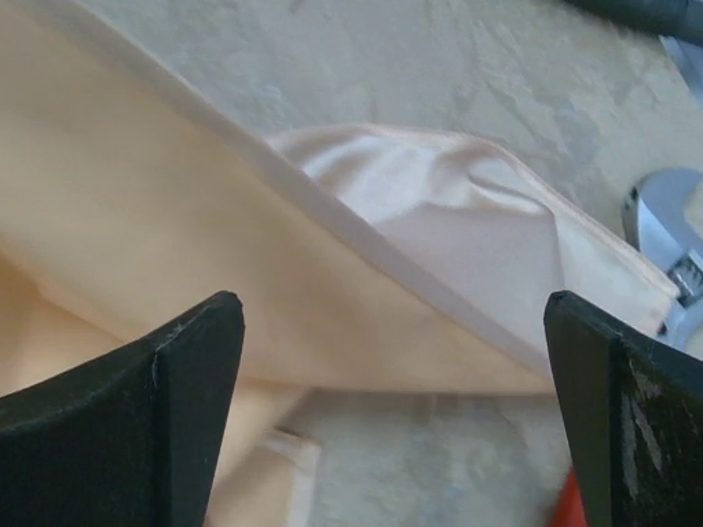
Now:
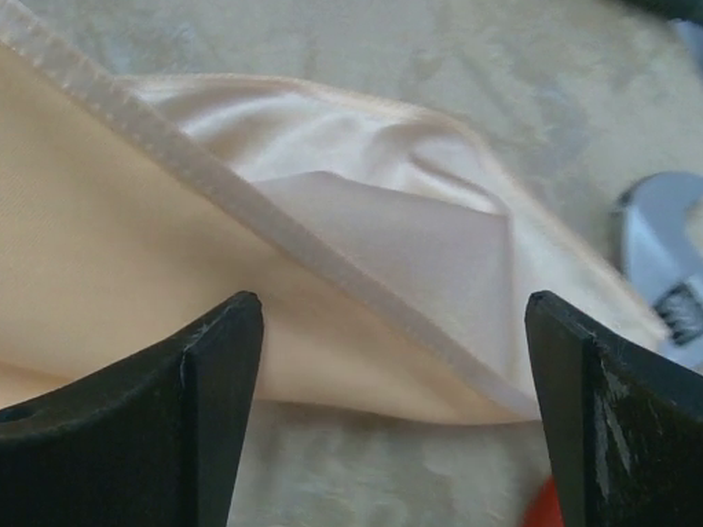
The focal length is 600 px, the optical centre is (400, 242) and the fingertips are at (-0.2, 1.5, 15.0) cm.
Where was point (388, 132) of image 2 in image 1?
[444, 158]
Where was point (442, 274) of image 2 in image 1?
[502, 271]
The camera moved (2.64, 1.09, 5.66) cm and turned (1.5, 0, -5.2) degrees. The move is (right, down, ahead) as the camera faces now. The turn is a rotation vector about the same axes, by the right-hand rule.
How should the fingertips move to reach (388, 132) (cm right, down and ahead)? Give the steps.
Same point in image 1: (444, 158)
Lens distortion: small
Without the rotation = (444, 158) rotated by (-1.5, 0, 5.2) degrees = (451, 178)
Shift in x = 451 - 388 = 63 px
Pixels from centre = 451 - 400 = 51 px
Depth = (focal length * move right - pixels from centre * move ahead) / shift = (600 * 2.64 - 51 * 5.66) / 63 = (1584 - 288.66) / 63 = 1295.34 / 63 = 20.6 cm
Right of the camera = (x - centre x) * depth / focal length = (388 - 400) * 20.6 / 600 = -0.4 cm
Down from the camera = (y - centre y) * depth / focal length = (132 - 242) * 20.6 / 600 = -3.8 cm
From the fingertips = (right, down, depth) - fingertips = (-0.4, -3.8, 20.6) - (-0.2, 1.5, 15.0) = (-0.2, -5.3, 5.6) cm
If I closed now, would that point be between the fingertips? no
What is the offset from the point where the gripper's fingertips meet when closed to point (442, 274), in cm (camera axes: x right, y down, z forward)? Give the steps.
Same point in image 1: (502, 271)
Lens distortion: small
Without the rotation = (502, 271) rotated by (-1.5, 0, 5.2) degrees = (498, 296)
Shift in x = 498 - 442 = 56 px
Pixels from centre = 498 - 400 = 98 px
Depth = (focal length * move right - pixels from centre * move ahead) / shift = (600 * 2.64 - 98 * 5.66) / 56 = (1584 - 554.68) / 56 = 1029.32 / 56 = 18.4 cm
Right of the camera = (x - centre x) * depth / focal length = (442 - 400) * 18.4 / 600 = 1.3 cm
Down from the camera = (y - centre y) * depth / focal length = (274 - 242) * 18.4 / 600 = 1.0 cm
From the fingertips = (right, down, depth) - fingertips = (1.3, 1.0, 18.4) - (-0.2, 1.5, 15.0) = (1.5, -0.5, 3.4) cm
If I closed now, would that point be between the fingertips? no
